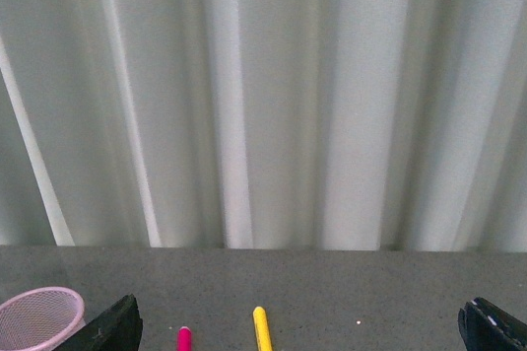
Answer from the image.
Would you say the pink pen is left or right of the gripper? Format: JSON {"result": "left"}
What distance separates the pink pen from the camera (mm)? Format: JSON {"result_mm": 453}
